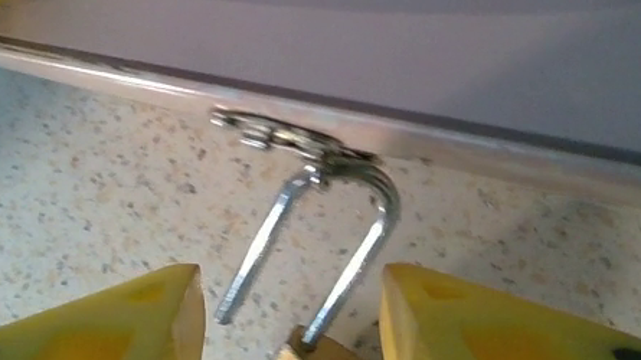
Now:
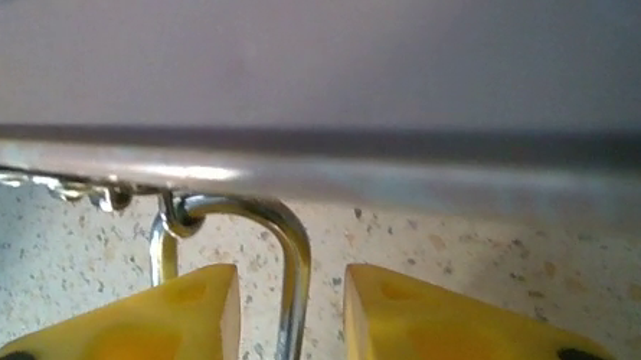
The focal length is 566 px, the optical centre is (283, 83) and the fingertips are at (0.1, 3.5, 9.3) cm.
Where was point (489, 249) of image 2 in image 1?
[478, 244]
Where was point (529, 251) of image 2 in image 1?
[509, 249]
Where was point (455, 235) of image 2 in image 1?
[453, 229]
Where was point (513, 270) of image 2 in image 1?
[494, 261]
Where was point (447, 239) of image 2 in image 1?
[446, 232]
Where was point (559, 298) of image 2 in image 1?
[526, 285]
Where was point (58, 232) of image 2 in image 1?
[42, 168]
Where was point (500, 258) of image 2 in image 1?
[485, 252]
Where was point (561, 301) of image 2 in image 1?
[527, 287]
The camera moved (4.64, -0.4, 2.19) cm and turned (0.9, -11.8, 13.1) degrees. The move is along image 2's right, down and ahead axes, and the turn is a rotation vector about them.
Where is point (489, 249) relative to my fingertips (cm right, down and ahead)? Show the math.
Same point in image 1: (478, 244)
Lens distortion: small
Without the rotation = (478, 244) rotated by (-0.9, 11.8, -13.1) degrees = (659, 203)
Shift in x = 659 - 489 = 170 px
Pixels from centre = 659 - 283 = 376 px
Depth = (focal length × move right - pixels from centre × move ahead) / shift = (566 × 4.64 - 376 × 2.19) / 170 = (2626.24 - 823.44) / 170 = 1802.8 / 170 = 10.6 cm
Right of the camera = (x - centre x) × depth / focal length = (489 - 283) × 10.6 / 566 = 3.9 cm
Down from the camera = (y - centre y) × depth / focal length = (249 - 83) × 10.6 / 566 = 3.1 cm
From the fingertips = (right, down, depth) - fingertips = (3.9, 3.1, 10.6) - (0.1, 3.5, 9.3) = (3.8, -0.4, 1.3) cm
Between the fingers? maybe
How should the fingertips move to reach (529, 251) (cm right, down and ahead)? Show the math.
Same point in image 1: (509, 249)
Lens distortion: small
Without the rotation = (509, 249) rotated by (-0.9, 11.8, -13.1) degrees = (698, 202)
Shift in x = 698 - 529 = 169 px
Pixels from centre = 698 - 283 = 415 px
Depth = (focal length × move right - pixels from centre × move ahead) / shift = (566 × 4.64 - 415 × 2.19) / 169 = (2626.24 - 908.85) / 169 = 1717.39 / 169 = 10.2 cm
Right of the camera = (x - centre x) × depth / focal length = (529 - 283) × 10.2 / 566 = 4.4 cm
Down from the camera = (y - centre y) × depth / focal length = (251 - 83) × 10.2 / 566 = 3.0 cm
From the fingertips = (right, down, depth) - fingertips = (4.4, 3.0, 10.2) - (0.1, 3.5, 9.3) = (4.3, -0.5, 0.9) cm
Between the fingers? maybe
